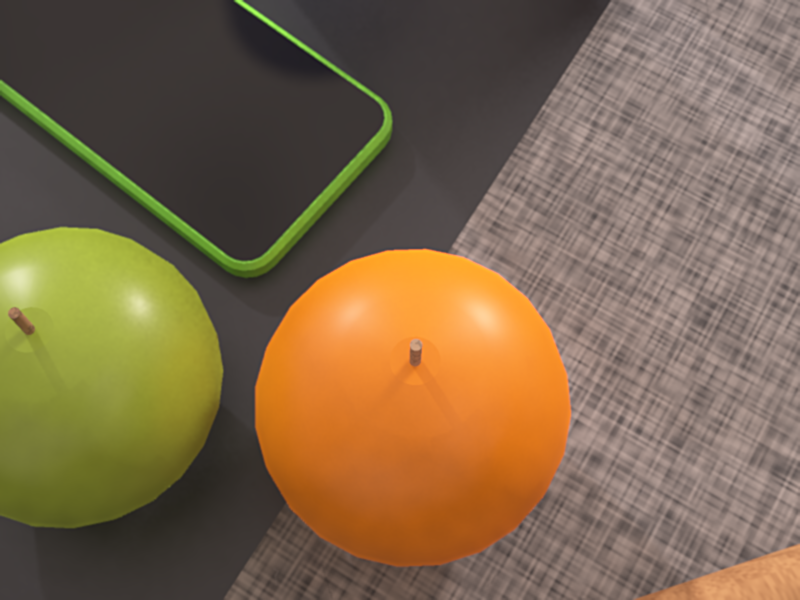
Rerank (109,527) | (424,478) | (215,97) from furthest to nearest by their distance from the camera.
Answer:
(215,97) > (109,527) > (424,478)

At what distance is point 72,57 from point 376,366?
0.161 metres

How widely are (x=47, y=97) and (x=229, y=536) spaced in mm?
141

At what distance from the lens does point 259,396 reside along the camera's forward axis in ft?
0.819

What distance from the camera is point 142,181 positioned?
0.312 meters

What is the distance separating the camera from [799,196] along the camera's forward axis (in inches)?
12.61

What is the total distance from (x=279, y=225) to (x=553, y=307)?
81 millimetres

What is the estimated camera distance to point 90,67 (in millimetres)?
326

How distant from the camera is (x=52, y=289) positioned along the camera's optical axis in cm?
23.8

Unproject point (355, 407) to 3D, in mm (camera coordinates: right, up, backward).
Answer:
(-9, -22, -227)

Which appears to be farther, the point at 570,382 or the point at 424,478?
the point at 570,382

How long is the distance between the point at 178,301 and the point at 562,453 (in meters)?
0.095

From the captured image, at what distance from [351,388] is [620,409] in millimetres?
98

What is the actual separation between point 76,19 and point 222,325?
0.355 ft

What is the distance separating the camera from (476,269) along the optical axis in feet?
0.821

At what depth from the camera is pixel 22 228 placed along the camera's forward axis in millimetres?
316

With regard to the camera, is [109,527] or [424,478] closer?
[424,478]

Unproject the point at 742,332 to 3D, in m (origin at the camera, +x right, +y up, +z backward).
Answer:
(0.096, -0.009, -0.305)

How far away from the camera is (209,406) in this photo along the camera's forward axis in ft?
0.845

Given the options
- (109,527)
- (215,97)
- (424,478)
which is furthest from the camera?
(215,97)

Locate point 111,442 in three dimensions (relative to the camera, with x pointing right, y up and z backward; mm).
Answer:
(-62, -31, -236)

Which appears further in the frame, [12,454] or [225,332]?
[225,332]

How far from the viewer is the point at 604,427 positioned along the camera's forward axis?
11.59 inches
